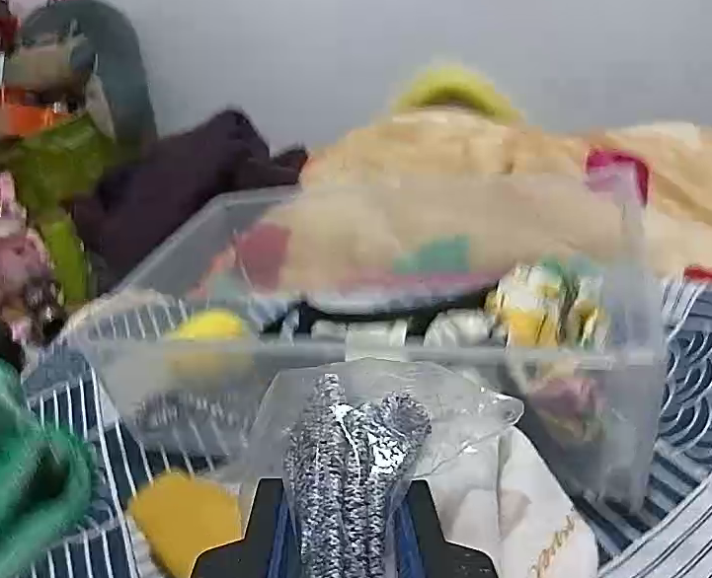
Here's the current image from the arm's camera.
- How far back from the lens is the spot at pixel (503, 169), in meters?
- From the viewpoint of this photo, the spot at pixel (503, 169) is 0.75 m away.
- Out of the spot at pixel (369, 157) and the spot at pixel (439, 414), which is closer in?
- Of the spot at pixel (369, 157) and the spot at pixel (439, 414), nearest the camera position is the spot at pixel (439, 414).
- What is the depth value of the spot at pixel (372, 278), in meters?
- The distance from the camera to the spot at pixel (372, 278) is 0.38 m.
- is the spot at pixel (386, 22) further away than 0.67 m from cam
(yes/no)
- Yes
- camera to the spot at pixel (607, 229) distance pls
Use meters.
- Seen from the camera, the spot at pixel (607, 229) lies at a depth of 0.31 m.
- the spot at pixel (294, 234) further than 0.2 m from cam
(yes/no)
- Yes
